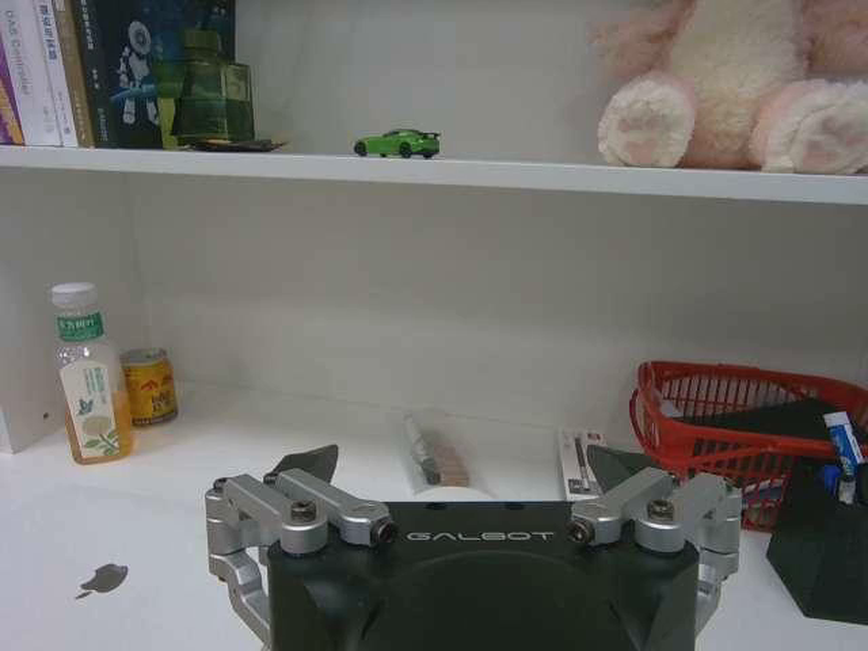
camera proximity the bottle at (x=91, y=379) vs the tiny green toy car = the tiny green toy car
the bottle at (x=91, y=379) longest visible dimension = 8.1 in
nearer to lens (the red basket / the can) = the red basket
